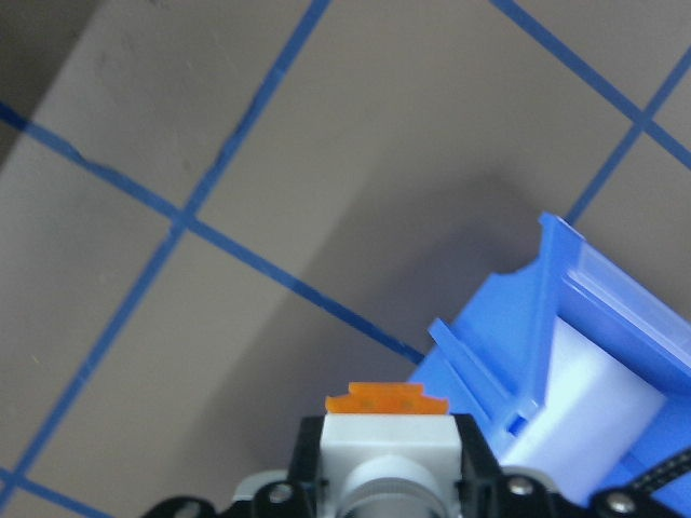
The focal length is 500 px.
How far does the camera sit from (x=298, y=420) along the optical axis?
0.405 meters

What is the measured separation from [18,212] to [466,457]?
0.333 metres

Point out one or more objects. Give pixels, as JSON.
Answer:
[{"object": "bin", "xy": [509, 323]}]

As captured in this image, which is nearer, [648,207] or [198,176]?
[198,176]

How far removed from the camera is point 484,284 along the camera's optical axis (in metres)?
0.399

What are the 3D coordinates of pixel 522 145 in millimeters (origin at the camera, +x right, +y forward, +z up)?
(130, 377, 86)

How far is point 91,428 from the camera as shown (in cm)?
38.3

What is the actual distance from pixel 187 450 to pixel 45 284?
167 millimetres

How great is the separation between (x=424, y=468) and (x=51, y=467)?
1.219ft

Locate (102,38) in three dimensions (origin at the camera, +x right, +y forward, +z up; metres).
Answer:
(-0.156, 0.314, 0.139)

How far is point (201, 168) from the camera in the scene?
0.349 metres

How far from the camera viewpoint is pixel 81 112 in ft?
1.080

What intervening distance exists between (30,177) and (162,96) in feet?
0.335

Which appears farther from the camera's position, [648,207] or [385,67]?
[648,207]

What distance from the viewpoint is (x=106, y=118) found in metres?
0.330

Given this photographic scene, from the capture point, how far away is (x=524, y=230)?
39.3 cm

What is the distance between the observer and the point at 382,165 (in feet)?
1.202
